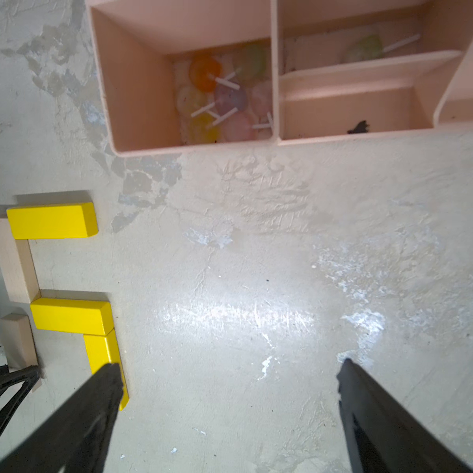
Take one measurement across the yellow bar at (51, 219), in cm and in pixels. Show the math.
Real size ≈ 3.1 cm
Endpoints: (51, 205), (53, 238)
Apparent size = √((53 - 51)² + (238 - 205)²) = 33 px
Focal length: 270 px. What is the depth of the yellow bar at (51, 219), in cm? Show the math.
Distance from the camera = focal length × real size / apparent size = 270 × 3.1 / 33 = 25.4 cm
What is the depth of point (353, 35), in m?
0.161
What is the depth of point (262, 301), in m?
0.243
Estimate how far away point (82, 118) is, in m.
0.239
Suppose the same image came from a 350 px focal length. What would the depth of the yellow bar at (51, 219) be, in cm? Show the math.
Distance from the camera = focal length × real size / apparent size = 350 × 3.1 / 33 = 32.9 cm
